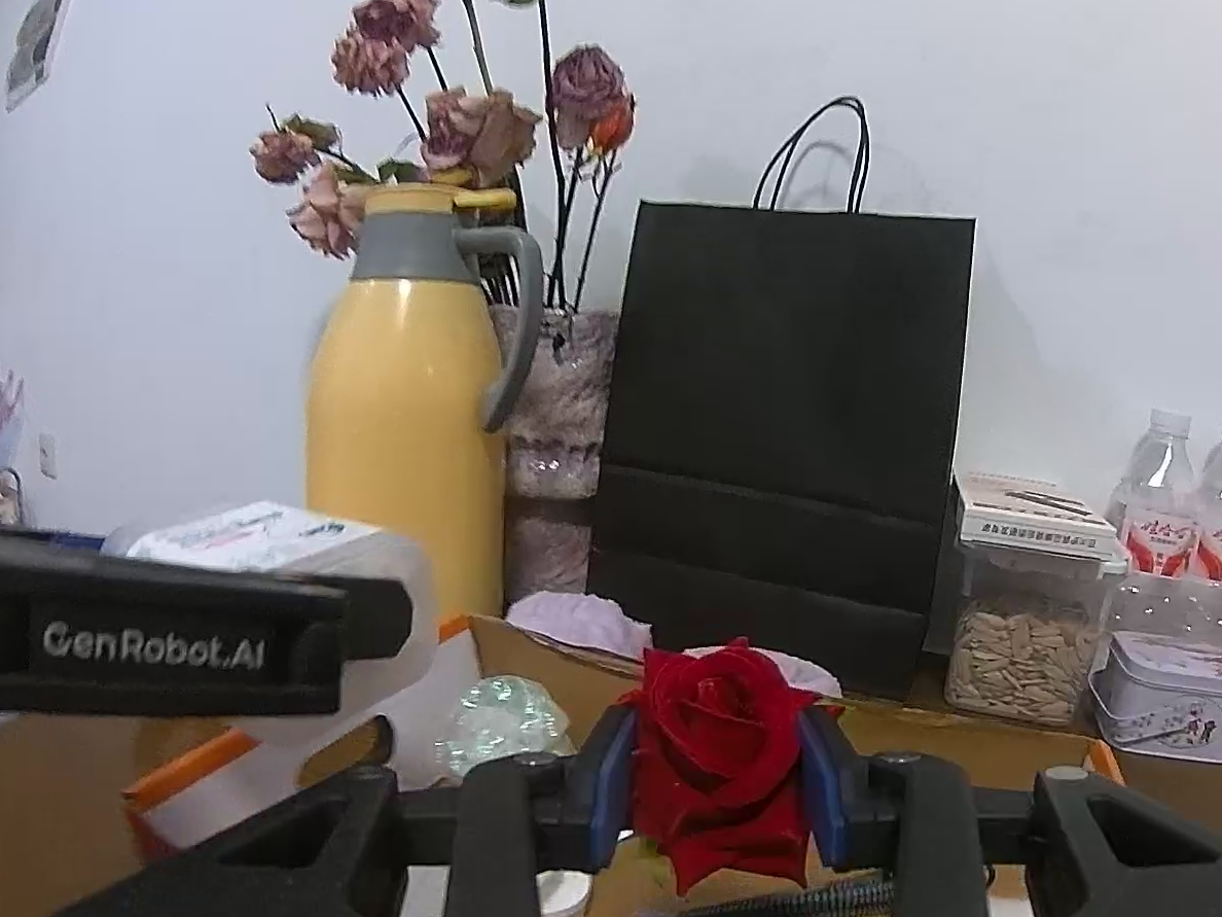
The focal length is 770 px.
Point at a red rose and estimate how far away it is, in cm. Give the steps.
Position in the image: (719, 747)
Edge pixels: (722, 649), (726, 867)
Span in the image = sqrt((726 - 722)^2 + (867 - 649)^2) = 218 px
True span: about 3.9 cm
Depth = focal length * true span / span in the image = 770 * 3.9 / 218 = 13.8 cm
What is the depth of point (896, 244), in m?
0.459
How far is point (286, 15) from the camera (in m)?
0.713
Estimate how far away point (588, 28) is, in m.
0.599
